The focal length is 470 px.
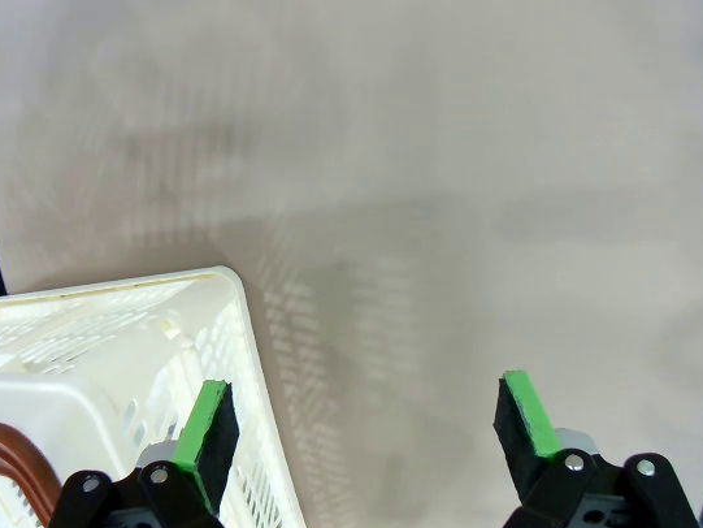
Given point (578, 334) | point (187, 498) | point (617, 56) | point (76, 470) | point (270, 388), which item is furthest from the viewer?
point (270, 388)

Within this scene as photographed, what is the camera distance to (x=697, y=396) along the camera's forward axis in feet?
0.956

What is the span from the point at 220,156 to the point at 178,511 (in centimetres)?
24.2

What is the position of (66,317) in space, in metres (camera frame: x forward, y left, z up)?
(0.262, 0.182, -0.035)

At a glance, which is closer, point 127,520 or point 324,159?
point 127,520

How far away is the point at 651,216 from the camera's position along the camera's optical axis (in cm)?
26.4

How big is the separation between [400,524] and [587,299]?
0.232 m

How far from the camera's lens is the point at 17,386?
0.141 metres

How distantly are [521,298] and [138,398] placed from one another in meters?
0.229

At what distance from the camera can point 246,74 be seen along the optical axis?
271 mm

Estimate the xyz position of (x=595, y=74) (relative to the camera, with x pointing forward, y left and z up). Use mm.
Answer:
(246, -149, 116)

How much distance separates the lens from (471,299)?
0.292 metres

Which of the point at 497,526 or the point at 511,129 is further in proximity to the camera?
the point at 497,526

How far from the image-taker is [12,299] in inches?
12.68

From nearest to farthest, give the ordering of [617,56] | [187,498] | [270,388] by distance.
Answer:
[187,498] → [617,56] → [270,388]

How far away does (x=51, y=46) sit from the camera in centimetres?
27.6

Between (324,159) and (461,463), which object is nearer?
(324,159)

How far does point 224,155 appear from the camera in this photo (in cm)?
28.5

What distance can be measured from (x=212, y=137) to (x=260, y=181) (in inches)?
1.69

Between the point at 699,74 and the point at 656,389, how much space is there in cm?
22.9

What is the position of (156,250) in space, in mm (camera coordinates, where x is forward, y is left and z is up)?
(307, 134, 9)

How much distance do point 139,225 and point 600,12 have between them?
335 mm

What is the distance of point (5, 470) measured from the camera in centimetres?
10.8
